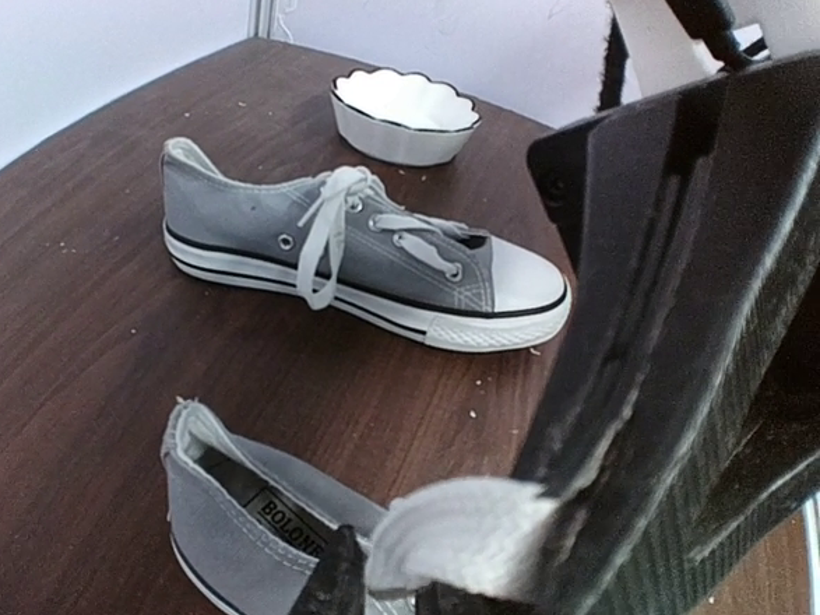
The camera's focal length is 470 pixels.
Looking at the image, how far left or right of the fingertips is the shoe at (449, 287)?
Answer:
Something like 0.031 m to the right.
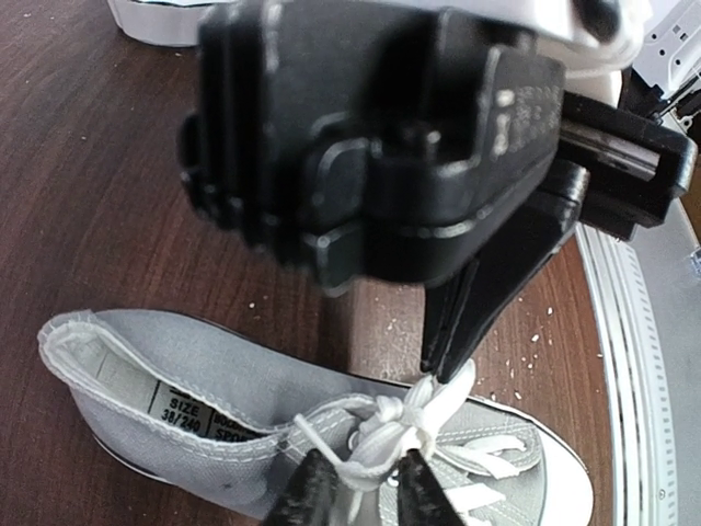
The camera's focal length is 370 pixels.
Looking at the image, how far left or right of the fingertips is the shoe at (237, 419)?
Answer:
Something like 0.041 m to the left.
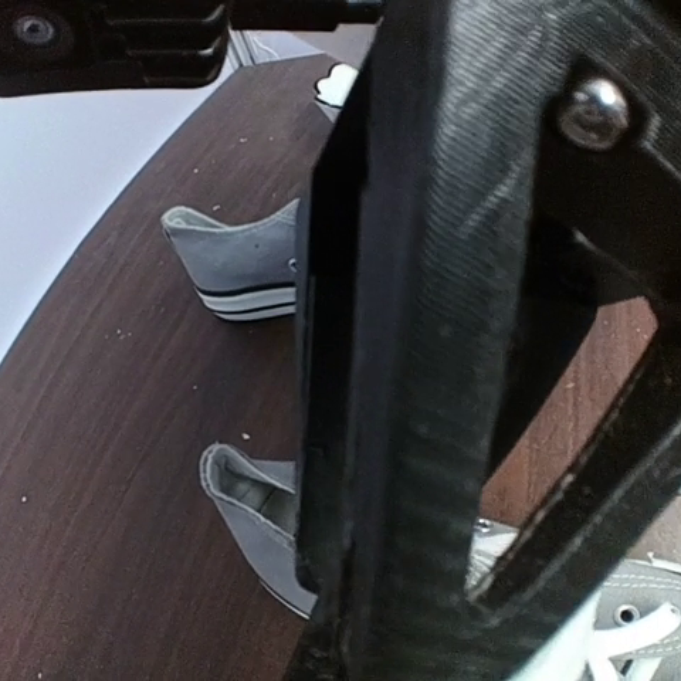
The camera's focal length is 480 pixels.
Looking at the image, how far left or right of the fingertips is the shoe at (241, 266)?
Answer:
Something like 0.064 m to the left.
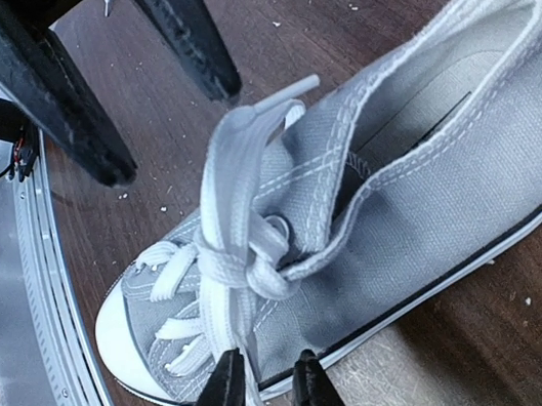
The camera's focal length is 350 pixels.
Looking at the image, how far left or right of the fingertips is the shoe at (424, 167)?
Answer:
Something like 0.043 m to the right.
